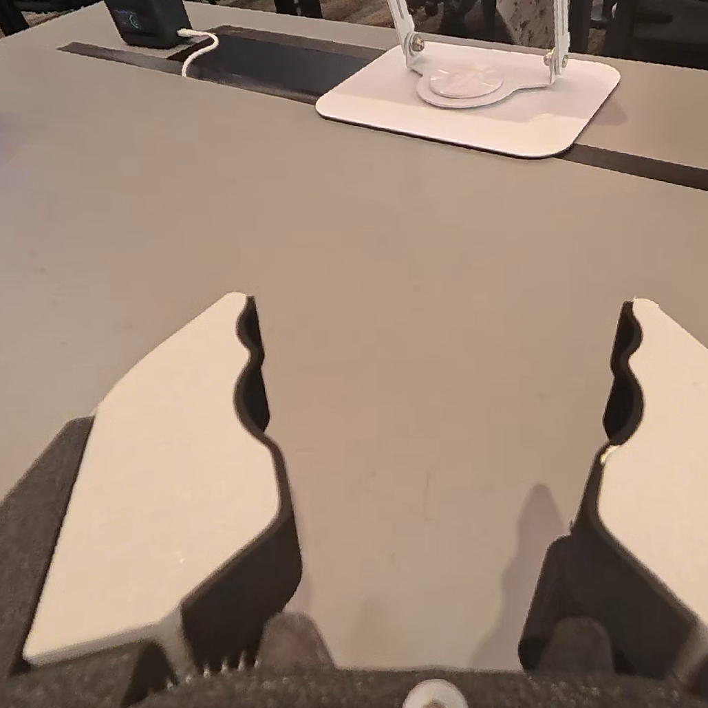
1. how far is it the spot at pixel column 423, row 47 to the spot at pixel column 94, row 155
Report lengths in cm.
approx. 29.4 centimeters
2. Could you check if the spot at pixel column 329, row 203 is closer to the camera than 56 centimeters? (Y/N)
Y
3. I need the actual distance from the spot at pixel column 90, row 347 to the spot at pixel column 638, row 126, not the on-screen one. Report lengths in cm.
approx. 39.0 centimeters
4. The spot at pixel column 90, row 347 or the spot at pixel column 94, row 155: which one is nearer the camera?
the spot at pixel column 90, row 347
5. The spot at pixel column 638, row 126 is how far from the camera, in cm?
approx. 37.5 centimeters
